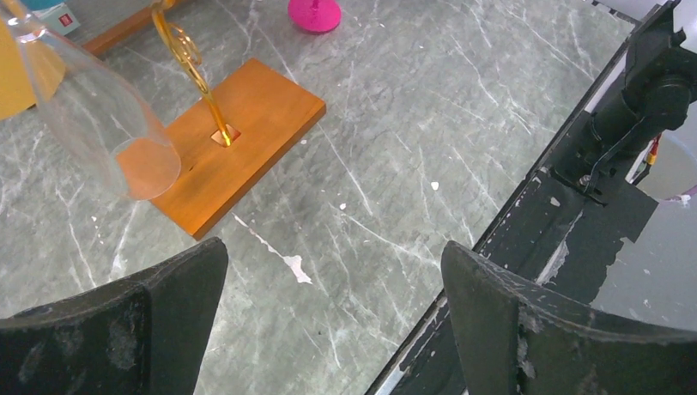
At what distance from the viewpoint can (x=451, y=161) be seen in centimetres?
43.1

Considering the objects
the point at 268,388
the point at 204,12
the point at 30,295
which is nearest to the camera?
the point at 268,388

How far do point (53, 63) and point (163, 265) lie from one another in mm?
132

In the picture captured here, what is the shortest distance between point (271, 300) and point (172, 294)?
264 millimetres

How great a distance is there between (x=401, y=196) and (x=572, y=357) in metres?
0.350

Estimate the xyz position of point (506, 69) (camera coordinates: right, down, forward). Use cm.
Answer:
(21.3, -17.3, 50.0)

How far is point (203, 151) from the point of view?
1.326 feet

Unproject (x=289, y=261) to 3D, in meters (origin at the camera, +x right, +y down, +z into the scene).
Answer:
(-0.059, 0.064, 0.373)

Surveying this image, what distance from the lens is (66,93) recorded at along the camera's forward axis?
183 millimetres

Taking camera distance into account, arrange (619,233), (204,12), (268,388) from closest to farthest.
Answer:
(268,388), (619,233), (204,12)

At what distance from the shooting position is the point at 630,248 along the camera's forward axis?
1.261 feet

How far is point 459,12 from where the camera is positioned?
547mm

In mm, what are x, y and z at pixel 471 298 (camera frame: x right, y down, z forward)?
(37, 31, 112)

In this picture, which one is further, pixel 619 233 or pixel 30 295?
pixel 619 233

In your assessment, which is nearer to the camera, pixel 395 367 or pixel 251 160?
pixel 395 367

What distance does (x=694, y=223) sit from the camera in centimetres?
40.1

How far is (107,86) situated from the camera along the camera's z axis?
7.81 inches

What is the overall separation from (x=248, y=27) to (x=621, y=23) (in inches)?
21.55

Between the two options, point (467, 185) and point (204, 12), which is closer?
point (467, 185)

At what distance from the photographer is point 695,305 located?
36.1cm

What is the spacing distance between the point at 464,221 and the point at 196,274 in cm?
33.0

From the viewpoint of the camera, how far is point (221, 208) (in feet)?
1.245

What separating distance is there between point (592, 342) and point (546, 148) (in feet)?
1.456
